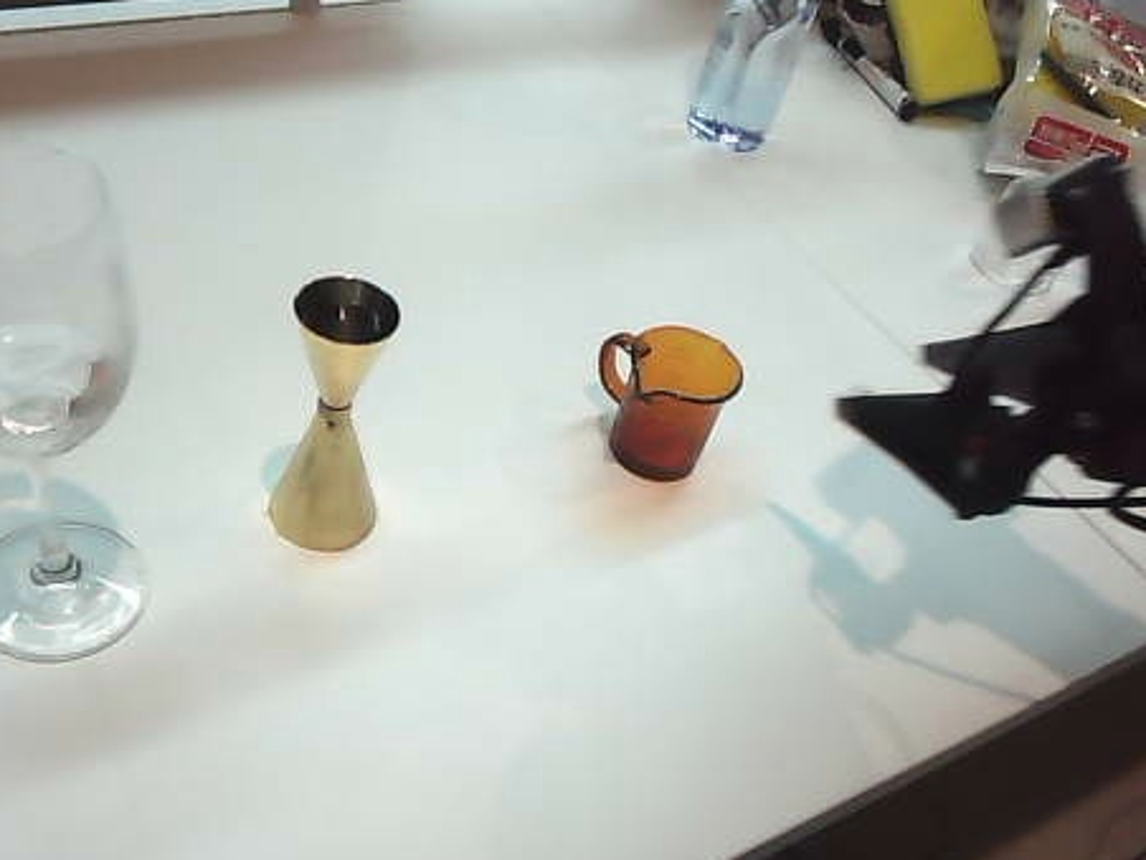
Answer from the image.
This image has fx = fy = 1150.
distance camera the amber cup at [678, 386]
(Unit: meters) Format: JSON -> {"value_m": 0.578}
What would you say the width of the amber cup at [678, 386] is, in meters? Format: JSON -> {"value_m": 0.058}
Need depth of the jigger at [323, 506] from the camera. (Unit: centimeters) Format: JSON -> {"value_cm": 53.2}
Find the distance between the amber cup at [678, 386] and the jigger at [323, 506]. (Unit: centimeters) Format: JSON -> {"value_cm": 18.8}
